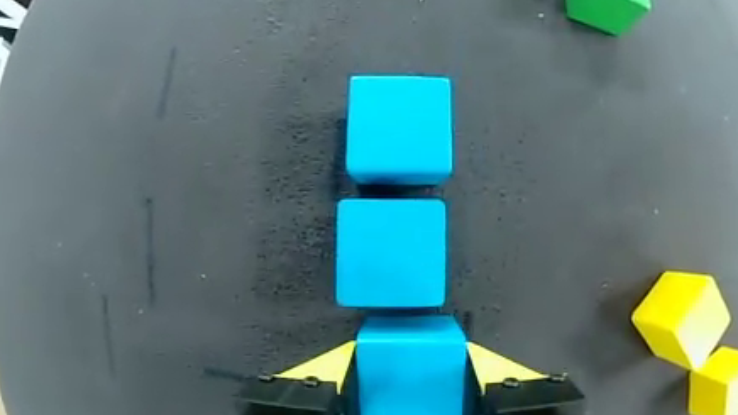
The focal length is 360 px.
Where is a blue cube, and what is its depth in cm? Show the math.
Location: (400, 141)
Opposite edges: (347, 130), (452, 130)
Span in pixels = 452 - 347 = 105 px
Physical span ~ 3.0 cm
Distance = focal length * physical span / span in pixels = 360 * 3.0 / 105 = 10.3 cm
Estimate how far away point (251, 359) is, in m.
0.120
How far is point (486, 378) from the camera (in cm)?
8.3
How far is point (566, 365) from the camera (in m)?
0.127
